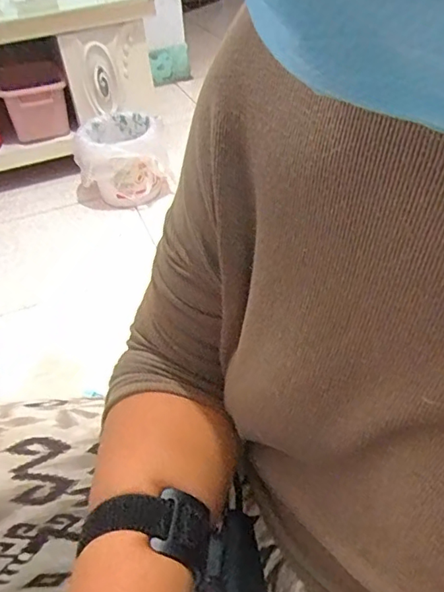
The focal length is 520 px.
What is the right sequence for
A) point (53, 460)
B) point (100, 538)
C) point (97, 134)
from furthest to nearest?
point (97, 134) > point (53, 460) > point (100, 538)

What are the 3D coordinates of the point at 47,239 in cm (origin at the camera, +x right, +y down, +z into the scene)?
(-45.9, -14.8, 137.2)

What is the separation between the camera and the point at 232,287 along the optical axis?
0.28 metres

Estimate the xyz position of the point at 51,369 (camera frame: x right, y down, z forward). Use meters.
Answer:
(-0.360, 0.154, 1.106)

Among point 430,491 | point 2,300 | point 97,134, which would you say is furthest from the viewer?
point 97,134

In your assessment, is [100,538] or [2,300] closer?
[100,538]

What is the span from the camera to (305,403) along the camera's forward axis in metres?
0.25

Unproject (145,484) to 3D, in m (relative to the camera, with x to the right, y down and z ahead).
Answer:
(-0.042, 0.102, 0.286)

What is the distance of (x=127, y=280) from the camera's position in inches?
52.27

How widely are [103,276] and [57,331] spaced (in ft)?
0.70

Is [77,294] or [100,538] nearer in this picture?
[100,538]

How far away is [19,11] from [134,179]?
0.79 metres

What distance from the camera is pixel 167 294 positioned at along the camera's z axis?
1.054 feet

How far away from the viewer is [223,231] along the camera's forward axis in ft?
0.88

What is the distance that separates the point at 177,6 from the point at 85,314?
1594 millimetres

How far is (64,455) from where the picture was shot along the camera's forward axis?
375mm

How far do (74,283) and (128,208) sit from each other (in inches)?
11.38

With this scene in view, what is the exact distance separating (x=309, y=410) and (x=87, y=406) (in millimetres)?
224

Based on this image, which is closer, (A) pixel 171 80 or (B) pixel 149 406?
(B) pixel 149 406

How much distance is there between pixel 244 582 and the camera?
11.29 inches

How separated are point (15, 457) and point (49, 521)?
4.9 cm

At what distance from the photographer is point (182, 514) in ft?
0.91

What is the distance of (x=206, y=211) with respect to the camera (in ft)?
0.91
